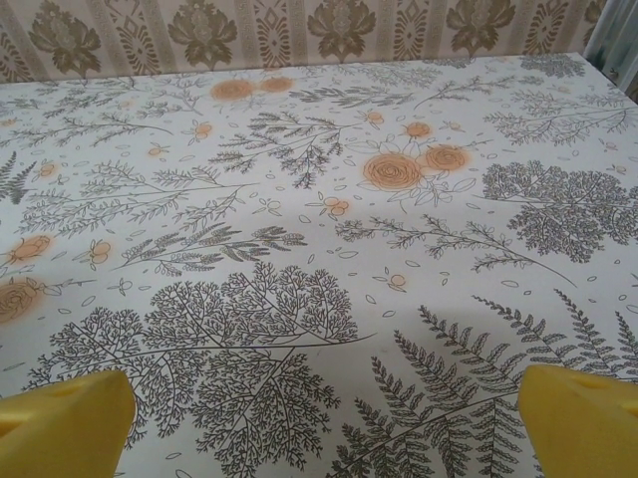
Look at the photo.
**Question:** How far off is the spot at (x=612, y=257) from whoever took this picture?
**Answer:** 21.5 cm

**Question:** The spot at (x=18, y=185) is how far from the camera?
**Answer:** 27.5 cm

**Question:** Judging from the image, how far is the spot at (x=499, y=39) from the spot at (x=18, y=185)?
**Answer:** 45.8 cm

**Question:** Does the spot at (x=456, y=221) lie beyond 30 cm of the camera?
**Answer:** no

